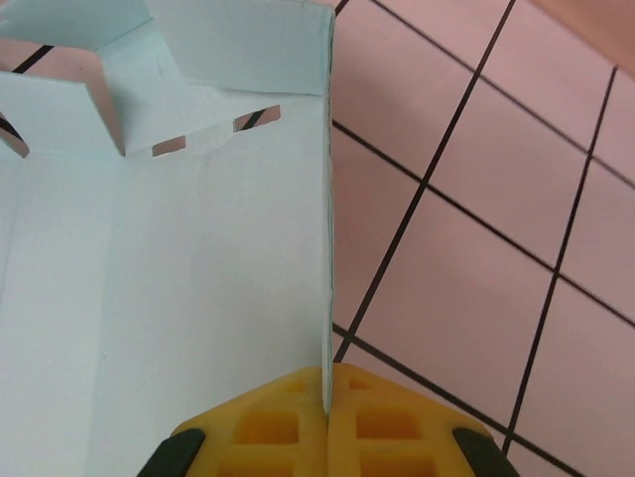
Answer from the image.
Check whether point column 172, row 253 lies at a greater depth than point column 521, row 207.
[A] No
[B] Yes
Answer:
A
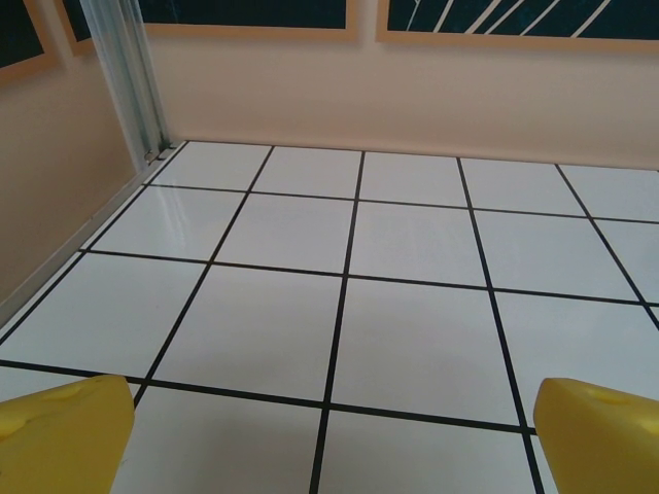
Check whether point column 339, row 420 lies at a greater depth than point column 370, row 129.
[A] No
[B] Yes
Answer:
A
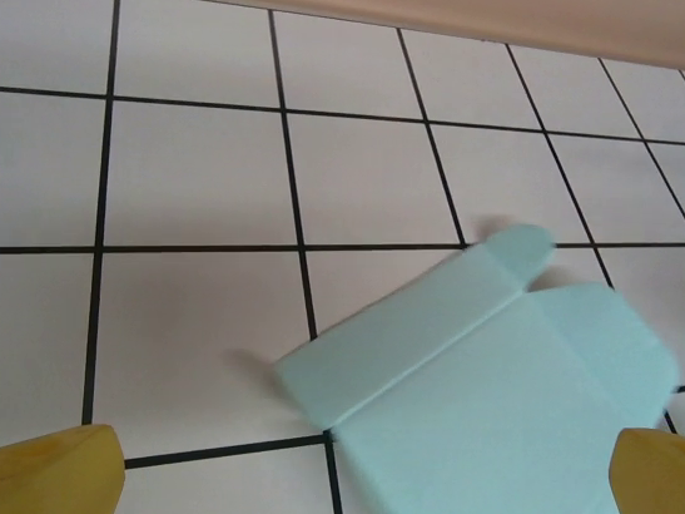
Check whether point column 233, row 238 lies at a greater depth than point column 421, row 133.
[A] No
[B] Yes
Answer:
A
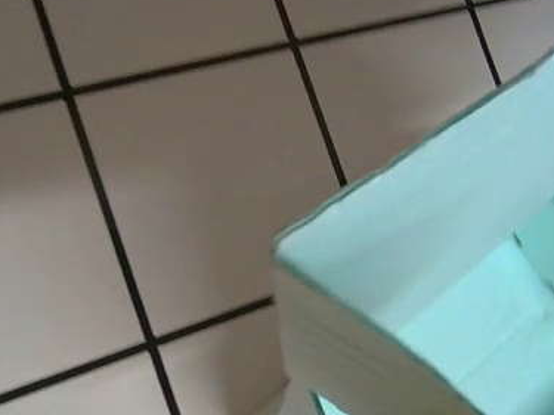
Check whether point column 373, row 31 lies at a greater depth than point column 247, row 166.
[A] No
[B] Yes
Answer:
B
